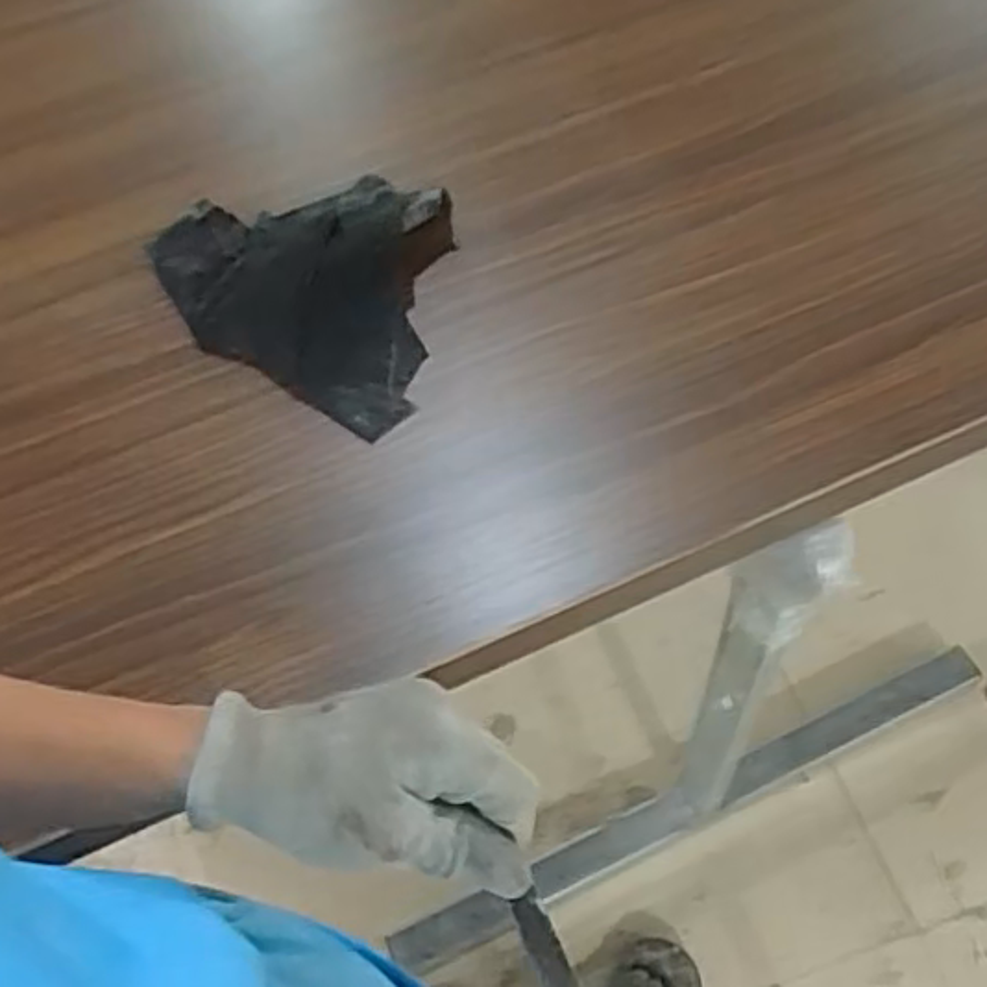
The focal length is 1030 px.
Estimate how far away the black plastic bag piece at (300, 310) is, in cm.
64.5
